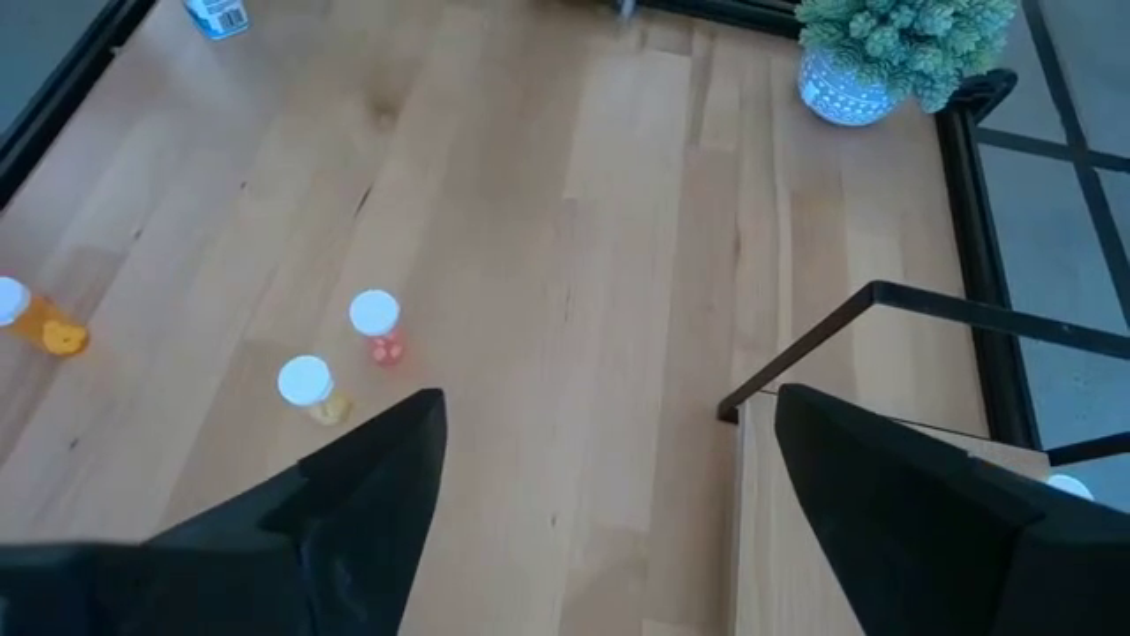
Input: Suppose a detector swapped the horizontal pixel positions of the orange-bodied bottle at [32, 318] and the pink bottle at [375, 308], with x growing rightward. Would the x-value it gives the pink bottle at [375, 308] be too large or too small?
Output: too small
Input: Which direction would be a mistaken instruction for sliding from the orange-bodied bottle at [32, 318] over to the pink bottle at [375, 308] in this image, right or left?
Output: left
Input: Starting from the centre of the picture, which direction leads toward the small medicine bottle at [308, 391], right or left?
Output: left
